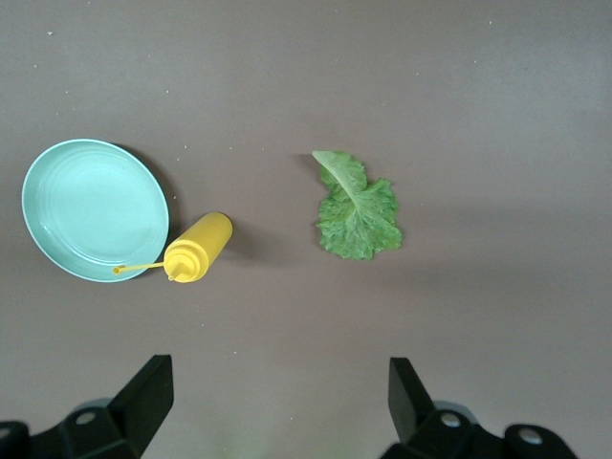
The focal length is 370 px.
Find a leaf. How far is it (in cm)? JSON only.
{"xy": [358, 212], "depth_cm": 49.9}
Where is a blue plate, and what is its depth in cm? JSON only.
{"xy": [94, 206], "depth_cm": 51.5}
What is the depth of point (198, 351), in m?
0.58
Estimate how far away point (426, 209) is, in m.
0.51
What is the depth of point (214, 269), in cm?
54.2
